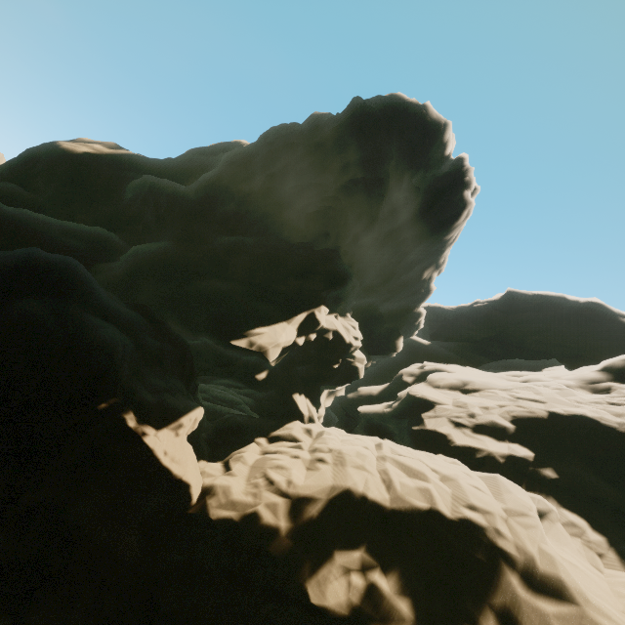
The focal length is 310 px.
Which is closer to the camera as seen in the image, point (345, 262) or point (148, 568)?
point (148, 568)

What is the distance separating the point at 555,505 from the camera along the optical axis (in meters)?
12.5

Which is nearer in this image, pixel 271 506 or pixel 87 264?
pixel 271 506

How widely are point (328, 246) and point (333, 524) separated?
14638 mm

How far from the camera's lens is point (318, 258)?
17.7 meters

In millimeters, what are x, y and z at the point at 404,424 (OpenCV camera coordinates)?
(6202, 7514, 21000)

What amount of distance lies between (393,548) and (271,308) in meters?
9.82

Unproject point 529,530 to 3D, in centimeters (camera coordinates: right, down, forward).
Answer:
(701, 704, 1009)

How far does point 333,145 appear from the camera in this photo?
65.7 feet

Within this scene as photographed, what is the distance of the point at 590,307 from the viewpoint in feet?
136

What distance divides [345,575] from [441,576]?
288 cm

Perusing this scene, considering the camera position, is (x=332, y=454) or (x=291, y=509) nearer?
(x=291, y=509)

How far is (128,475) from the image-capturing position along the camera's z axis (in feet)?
31.5

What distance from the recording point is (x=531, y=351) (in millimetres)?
42469

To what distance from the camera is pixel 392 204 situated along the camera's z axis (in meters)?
23.7

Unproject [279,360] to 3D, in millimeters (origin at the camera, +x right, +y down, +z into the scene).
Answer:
(-1569, 2318, 14984)

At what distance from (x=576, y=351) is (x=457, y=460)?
133 feet

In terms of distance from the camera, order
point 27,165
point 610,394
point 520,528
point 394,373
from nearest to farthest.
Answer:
1. point 520,528
2. point 610,394
3. point 27,165
4. point 394,373

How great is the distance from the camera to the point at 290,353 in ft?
52.9

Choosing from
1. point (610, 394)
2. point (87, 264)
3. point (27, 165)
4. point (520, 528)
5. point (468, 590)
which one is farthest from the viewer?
point (27, 165)

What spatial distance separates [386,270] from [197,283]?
58.3 feet

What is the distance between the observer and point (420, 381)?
95.8ft

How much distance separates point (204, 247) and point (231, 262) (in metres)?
1.61
